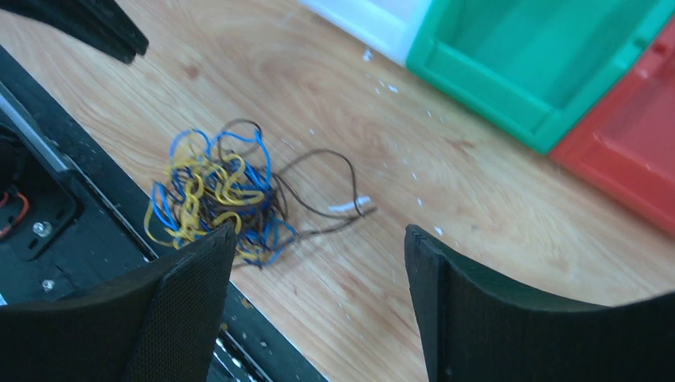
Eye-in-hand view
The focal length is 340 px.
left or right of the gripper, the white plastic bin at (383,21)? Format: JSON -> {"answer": "right"}
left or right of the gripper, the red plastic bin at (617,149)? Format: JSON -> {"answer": "right"}
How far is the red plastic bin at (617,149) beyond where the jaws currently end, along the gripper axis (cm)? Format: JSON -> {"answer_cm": 7.1}
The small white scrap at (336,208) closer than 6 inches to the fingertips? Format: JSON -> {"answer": true}
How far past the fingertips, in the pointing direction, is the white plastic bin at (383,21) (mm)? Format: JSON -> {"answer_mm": 186}
